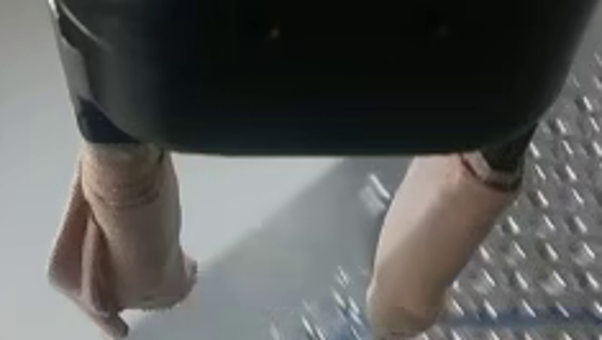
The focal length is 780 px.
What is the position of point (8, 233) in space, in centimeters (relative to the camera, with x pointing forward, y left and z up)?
(122.5, 47.2, -10.3)

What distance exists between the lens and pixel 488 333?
328mm

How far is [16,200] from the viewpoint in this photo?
4.149 feet

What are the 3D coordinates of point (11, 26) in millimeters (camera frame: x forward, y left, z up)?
(1522, 570, 283)

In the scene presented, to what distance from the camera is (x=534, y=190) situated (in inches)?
14.65

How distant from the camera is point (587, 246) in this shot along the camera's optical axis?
35.2 centimetres

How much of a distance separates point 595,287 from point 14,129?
1207mm

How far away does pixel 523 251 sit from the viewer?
0.352 meters

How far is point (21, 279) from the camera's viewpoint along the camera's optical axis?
1173 millimetres

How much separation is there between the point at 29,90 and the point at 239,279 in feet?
3.866

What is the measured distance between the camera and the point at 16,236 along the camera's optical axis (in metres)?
1.221

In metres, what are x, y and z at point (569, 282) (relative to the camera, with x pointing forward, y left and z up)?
(0.341, -0.114, -0.049)

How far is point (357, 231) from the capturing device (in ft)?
1.198

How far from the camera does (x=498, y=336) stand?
1.073 feet
